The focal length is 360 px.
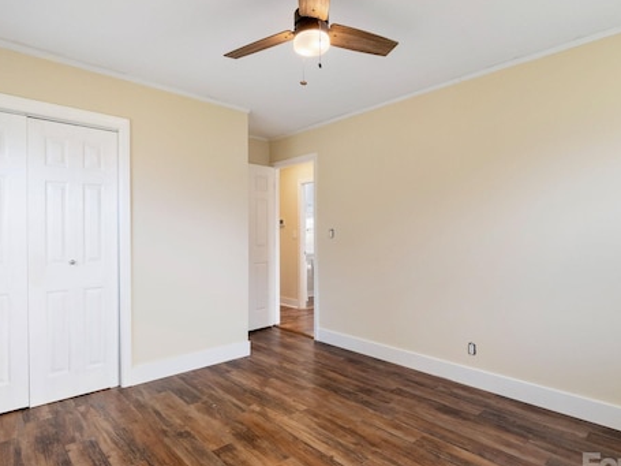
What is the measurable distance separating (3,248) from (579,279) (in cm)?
411

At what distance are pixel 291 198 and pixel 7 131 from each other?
404cm

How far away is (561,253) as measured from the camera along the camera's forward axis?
9.05ft

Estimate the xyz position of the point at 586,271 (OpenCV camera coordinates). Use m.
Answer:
(1.93, 0.27, 2.67)

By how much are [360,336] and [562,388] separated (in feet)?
5.91

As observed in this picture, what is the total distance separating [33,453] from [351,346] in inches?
116

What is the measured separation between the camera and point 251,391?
294 centimetres

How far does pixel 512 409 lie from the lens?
277 centimetres

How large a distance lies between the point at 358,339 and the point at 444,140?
2227 millimetres

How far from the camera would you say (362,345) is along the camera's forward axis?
13.0 ft

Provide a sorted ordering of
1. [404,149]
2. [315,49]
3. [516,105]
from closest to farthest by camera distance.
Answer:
[315,49] → [516,105] → [404,149]

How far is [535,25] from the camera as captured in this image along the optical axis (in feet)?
8.16

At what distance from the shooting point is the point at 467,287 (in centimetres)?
322

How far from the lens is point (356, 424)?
2.47m

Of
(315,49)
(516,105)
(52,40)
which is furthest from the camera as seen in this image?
(516,105)

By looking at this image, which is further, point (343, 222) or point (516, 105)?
point (343, 222)

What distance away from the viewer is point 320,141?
176 inches

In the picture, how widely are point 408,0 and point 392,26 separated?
0.87 ft

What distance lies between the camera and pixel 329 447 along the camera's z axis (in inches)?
85.9

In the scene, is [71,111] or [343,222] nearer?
[71,111]

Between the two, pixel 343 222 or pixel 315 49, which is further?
pixel 343 222

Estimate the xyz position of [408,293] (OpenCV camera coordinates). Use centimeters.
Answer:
(95, 60, 360)

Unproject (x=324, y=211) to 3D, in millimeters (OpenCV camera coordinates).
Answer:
(148, -260, 4392)
